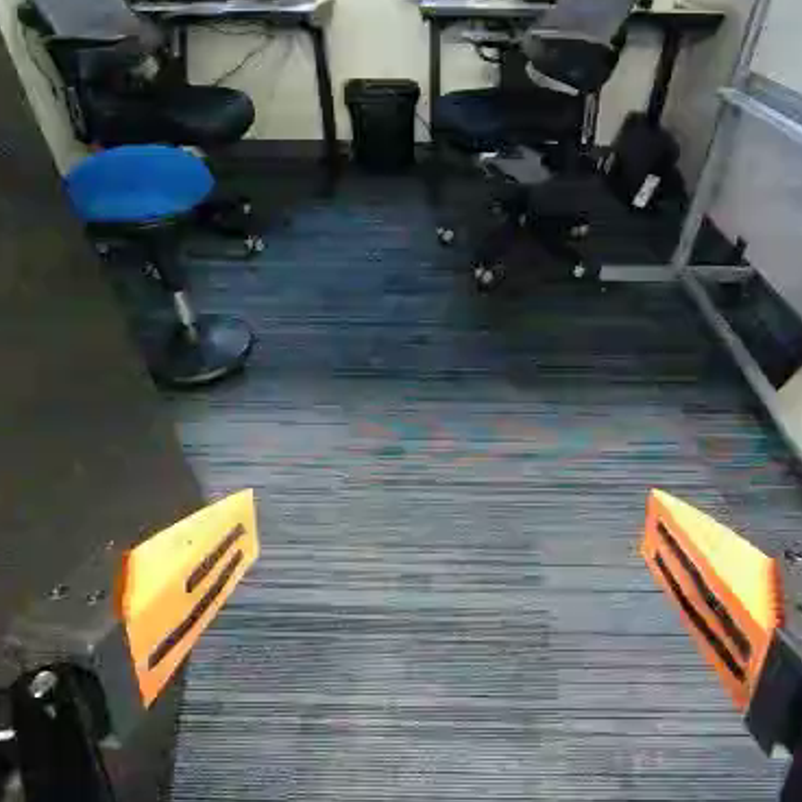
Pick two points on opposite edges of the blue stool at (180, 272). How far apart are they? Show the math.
True span ≈ 58.7 cm
Opposite edges: (122, 147), (226, 372)
Span in the image = sqrt((226 - 122)^2 + (372 - 147)^2) = 248 px
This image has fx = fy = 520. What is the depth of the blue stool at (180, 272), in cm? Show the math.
Depth = focal length * true span / span in the image = 520 * 58.7 / 248 = 123.1 cm
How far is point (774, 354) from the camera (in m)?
1.595
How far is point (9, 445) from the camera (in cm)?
49.4
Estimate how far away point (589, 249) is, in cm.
210.2
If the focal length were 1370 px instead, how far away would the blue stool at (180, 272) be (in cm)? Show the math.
Depth = focal length * true span / span in the image = 1370 * 58.7 / 248 = 324.3 cm
